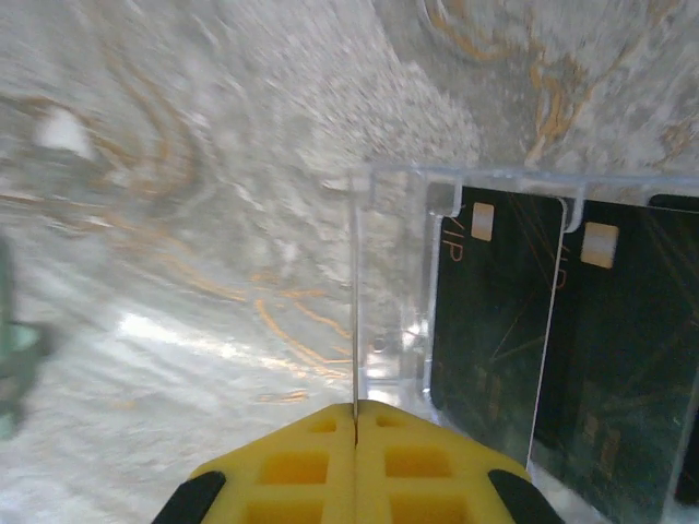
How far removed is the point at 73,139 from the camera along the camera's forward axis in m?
0.17

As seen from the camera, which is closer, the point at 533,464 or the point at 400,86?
the point at 533,464

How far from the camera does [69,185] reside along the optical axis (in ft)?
0.59

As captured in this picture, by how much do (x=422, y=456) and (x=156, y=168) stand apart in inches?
6.23

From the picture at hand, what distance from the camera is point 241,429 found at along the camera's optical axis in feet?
0.69

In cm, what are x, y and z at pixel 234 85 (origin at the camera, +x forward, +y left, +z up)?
(16.8, 4.6, 7.0)

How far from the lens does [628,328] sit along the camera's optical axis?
10.5 cm

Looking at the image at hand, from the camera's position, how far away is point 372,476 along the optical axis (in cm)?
6.2

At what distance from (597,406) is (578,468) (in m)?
0.02

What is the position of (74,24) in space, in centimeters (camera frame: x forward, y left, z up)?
(16.4, 10.7, 9.2)

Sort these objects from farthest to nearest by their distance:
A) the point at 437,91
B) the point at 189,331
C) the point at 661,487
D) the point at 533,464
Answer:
the point at 189,331 > the point at 437,91 > the point at 533,464 > the point at 661,487

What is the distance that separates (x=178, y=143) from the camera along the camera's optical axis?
0.572 feet

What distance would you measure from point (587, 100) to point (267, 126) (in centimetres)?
12.6

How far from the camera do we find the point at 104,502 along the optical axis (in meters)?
0.22

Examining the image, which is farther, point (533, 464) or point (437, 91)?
point (437, 91)

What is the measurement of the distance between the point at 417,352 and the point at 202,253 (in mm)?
106

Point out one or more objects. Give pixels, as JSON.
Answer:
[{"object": "clear tray", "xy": [393, 328]}]

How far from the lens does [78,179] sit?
0.589 feet
